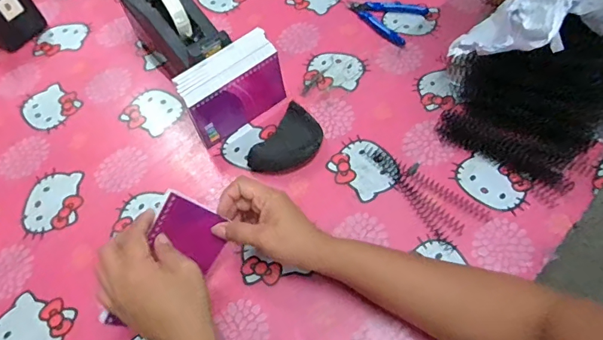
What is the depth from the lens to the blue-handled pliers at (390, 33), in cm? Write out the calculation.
Opposite edges: (349, 8), (429, 8)
Real size parallel to the image plane: about 12.4 cm
Size in the image = 429 - 349 = 80 px
Focal length: about 430 px
Distance = focal length * real size / size in the image = 430 * 12.4 / 80 = 66.7 cm
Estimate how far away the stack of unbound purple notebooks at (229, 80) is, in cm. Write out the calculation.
Opposite edges: (189, 113), (278, 58)
Real size parallel to the image plane: about 13.6 cm
Size in the image = sqrt((278 - 189)^2 + (113 - 58)^2) = 105 px
Distance = focal length * real size / size in the image = 430 * 13.6 / 105 = 55.7 cm
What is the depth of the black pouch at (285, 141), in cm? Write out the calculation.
Opposite edges: (304, 109), (252, 171)
Real size parallel to the image plane: about 10.3 cm
Size in the image = sqrt((304 - 252)^2 + (171 - 109)^2) = 81 px
Distance = focal length * real size / size in the image = 430 * 10.3 / 81 = 54.7 cm
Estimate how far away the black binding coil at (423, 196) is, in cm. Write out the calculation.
Opposite edges: (358, 151), (490, 219)
Real size parallel to the image plane: about 17.6 cm
Size in the image = sqrt((490 - 358)^2 + (219 - 151)^2) = 148 px
Distance = focal length * real size / size in the image = 430 * 17.6 / 148 = 51.1 cm
